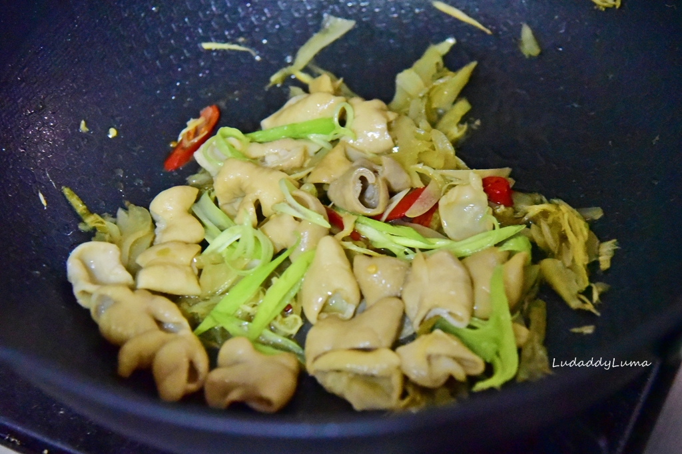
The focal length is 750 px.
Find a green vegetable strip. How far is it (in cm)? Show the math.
Position in the image: (418, 241)
Endpoints: (336, 210), (520, 230)
Size in the image = sqrt((520 - 336)^2 + (230 - 210)^2) = 185 px
Physical size ≈ 7.9 cm
Depth = focal length * physical size / size in the image = 750 * 7.9 / 185 = 32.0 cm
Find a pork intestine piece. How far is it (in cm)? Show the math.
Position in the image: (356, 331)
Endpoints: (306, 348), (402, 313)
Size in the image = sqrt((402 - 306)^2 + (348 - 313)^2) = 102 px
Physical size ≈ 3.9 cm
Depth = focal length * physical size / size in the image = 750 * 3.9 / 102 = 28.7 cm
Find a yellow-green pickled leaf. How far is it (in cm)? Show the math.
Position in the image: (535, 344)
Endpoints: (531, 380), (539, 299)
Size in the image = sqrt((539 - 531)^2 + (380 - 299)^2) = 81 px
Physical size ≈ 3.0 cm
Depth = focal length * physical size / size in the image = 750 * 3.0 / 81 = 27.8 cm
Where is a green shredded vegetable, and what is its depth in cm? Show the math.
Position in the image: (491, 336)
Endpoints: (493, 387), (495, 267)
Size in the image = sqrt((495 - 493)^2 + (387 - 267)^2) = 120 px
Physical size ≈ 4.4 cm
Depth = focal length * physical size / size in the image = 750 * 4.4 / 120 = 27.5 cm
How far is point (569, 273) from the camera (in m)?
0.295
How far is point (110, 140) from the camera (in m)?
0.346
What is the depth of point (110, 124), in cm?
34.7
